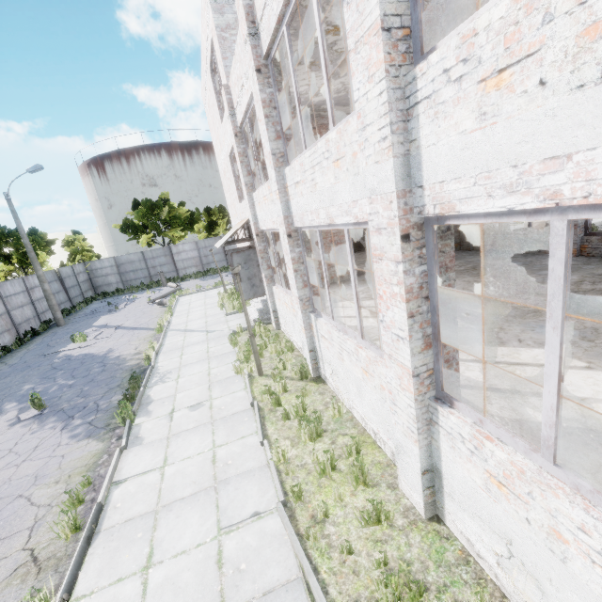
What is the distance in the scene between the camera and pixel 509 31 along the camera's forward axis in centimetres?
191

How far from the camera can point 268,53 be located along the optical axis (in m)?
6.17

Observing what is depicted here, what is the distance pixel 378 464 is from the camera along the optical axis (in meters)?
5.24

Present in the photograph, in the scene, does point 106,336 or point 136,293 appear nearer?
point 106,336

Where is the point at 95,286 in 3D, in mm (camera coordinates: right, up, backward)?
(-22341, 1585, -32719)

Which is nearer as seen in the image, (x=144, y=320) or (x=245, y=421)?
(x=245, y=421)

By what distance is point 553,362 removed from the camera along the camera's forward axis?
229cm

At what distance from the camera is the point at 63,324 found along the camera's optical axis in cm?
2103

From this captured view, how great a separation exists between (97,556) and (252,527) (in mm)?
2388

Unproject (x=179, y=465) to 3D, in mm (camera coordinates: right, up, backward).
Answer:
(-2461, -3317, -6082)

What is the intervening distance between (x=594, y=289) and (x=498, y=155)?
8325mm

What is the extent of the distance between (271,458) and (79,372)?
34.0 ft

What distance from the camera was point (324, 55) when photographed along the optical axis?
14.1 feet

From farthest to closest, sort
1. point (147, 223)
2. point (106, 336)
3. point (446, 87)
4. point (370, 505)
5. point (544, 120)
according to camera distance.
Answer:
point (147, 223) > point (106, 336) > point (370, 505) > point (446, 87) > point (544, 120)

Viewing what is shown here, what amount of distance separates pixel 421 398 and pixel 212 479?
421 cm

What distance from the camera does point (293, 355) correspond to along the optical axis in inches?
393

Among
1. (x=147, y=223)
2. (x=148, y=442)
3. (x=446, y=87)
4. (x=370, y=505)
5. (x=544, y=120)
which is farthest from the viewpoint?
(x=147, y=223)

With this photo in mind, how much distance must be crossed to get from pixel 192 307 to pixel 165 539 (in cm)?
1590

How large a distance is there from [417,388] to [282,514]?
2.83 m

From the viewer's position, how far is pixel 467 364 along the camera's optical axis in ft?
18.2

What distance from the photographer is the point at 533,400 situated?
437 cm

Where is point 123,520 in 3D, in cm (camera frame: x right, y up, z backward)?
(-299, -370, -507)

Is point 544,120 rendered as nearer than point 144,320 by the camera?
Yes
